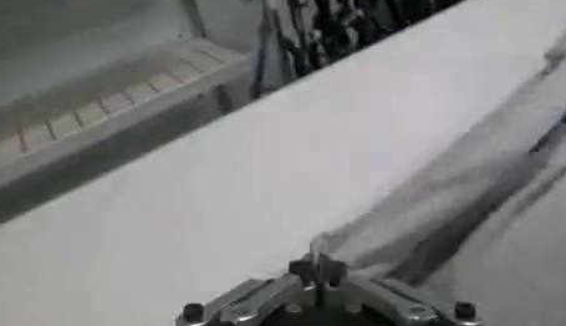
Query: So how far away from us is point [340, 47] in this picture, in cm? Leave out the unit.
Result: 133.9
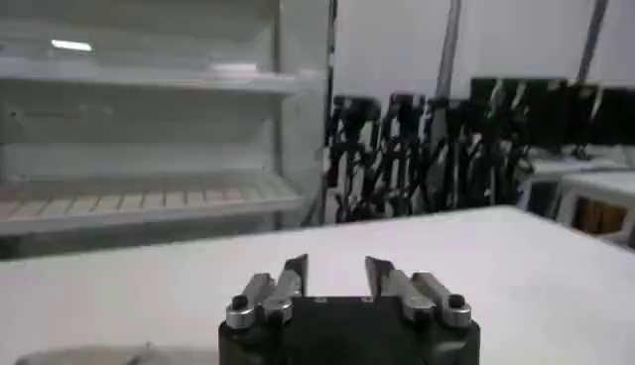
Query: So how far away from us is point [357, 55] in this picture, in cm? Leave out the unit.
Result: 164.1
